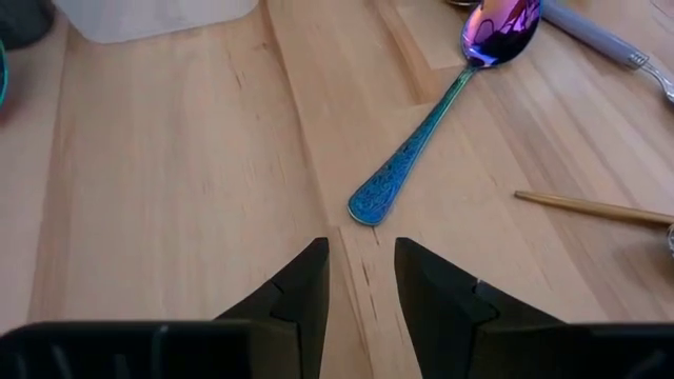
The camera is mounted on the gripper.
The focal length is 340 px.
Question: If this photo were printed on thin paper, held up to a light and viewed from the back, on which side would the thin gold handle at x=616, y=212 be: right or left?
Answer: Left.

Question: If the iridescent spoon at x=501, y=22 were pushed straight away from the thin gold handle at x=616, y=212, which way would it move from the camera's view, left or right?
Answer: Left.

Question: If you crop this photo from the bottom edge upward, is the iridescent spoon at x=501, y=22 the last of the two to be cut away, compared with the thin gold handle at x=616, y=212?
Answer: Yes.

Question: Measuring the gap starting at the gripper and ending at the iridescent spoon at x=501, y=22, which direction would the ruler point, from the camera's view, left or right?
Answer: Right.

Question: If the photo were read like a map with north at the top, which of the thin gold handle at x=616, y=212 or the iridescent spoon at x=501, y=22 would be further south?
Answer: The thin gold handle.

